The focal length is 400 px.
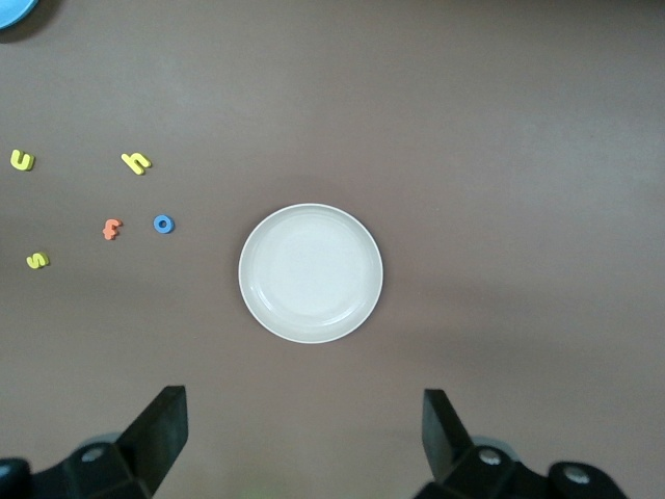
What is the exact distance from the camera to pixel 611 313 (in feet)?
1.926

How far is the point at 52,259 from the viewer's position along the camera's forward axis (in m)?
0.578

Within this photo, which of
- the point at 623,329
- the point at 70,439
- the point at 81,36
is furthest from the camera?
the point at 70,439

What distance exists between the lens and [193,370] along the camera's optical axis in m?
0.609

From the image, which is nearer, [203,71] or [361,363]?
[203,71]

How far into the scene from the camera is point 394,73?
52.7 cm

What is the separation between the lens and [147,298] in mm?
589

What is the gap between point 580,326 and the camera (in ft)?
1.939

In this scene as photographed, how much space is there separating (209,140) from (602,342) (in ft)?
2.099

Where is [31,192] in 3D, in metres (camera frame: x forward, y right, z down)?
(0.560, -0.427, -0.082)

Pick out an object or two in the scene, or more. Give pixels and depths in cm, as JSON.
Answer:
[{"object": "empty beige plate", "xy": [310, 273], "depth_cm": 57.2}]

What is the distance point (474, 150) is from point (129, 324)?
55.7cm

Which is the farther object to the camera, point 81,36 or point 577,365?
point 577,365

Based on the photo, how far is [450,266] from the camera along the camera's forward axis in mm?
575

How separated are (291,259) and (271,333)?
11.8cm

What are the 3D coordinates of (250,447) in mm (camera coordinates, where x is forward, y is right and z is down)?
(632, -133, 311)

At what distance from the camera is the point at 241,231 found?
1.866 feet

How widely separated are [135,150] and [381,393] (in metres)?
0.500
